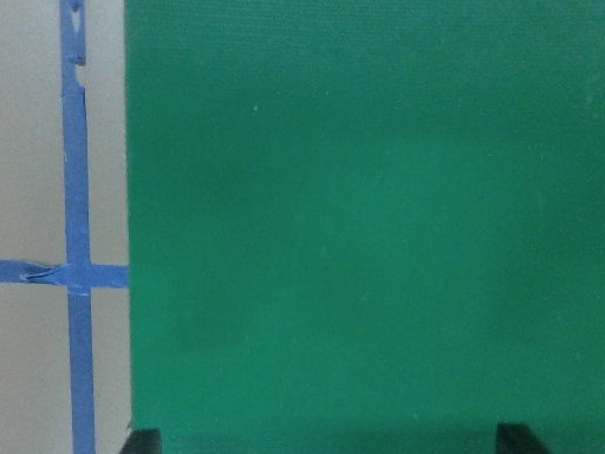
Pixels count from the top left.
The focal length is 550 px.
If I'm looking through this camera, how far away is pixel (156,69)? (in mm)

154

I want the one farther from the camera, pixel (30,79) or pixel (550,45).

pixel (30,79)

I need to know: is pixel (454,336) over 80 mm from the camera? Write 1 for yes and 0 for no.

1

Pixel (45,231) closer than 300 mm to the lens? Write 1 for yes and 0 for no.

1

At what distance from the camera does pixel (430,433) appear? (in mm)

169

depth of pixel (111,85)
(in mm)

225

